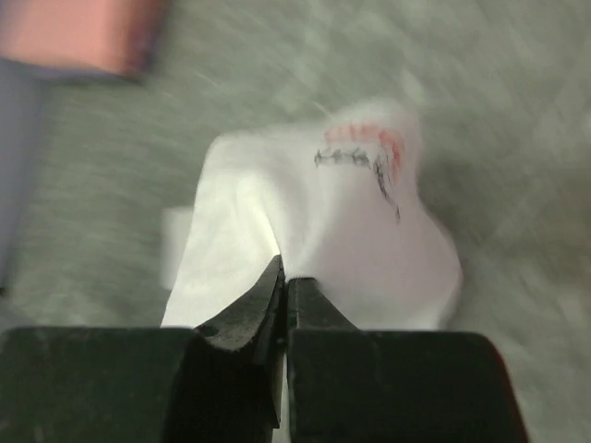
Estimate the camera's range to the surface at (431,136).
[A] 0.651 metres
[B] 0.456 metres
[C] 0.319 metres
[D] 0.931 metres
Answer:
[C]
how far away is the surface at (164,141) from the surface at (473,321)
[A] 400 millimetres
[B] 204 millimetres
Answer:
[A]
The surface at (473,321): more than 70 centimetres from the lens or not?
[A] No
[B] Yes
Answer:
[A]
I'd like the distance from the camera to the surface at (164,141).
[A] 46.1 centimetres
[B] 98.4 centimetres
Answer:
[A]
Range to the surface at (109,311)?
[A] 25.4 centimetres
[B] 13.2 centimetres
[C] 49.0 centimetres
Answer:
[C]
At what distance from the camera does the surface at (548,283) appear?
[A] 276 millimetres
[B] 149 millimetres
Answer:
[A]
